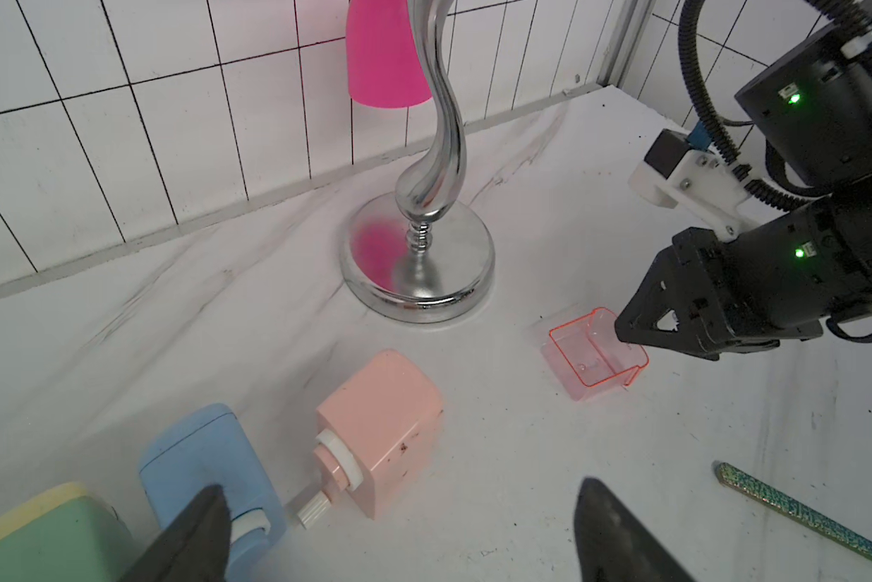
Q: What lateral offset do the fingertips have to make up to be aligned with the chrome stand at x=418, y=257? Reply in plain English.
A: 3.2 centimeters to the right, more or less.
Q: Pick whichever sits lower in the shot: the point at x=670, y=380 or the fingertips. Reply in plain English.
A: In the shot, the fingertips appear lower than the point at x=670, y=380.
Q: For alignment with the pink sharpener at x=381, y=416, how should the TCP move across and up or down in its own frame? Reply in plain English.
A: The gripper should go 0.1 centimeters to the left and 11.8 centimeters down.
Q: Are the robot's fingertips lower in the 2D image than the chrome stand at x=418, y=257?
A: Yes.
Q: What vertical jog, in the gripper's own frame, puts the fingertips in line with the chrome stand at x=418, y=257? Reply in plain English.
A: For the arm to point straight at the chrome stand at x=418, y=257, its up/down shift in the gripper's own frame is 12.4 centimeters down.
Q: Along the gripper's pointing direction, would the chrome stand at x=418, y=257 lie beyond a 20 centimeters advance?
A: Yes
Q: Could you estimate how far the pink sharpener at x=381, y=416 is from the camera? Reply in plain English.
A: That's 26.6 centimeters.
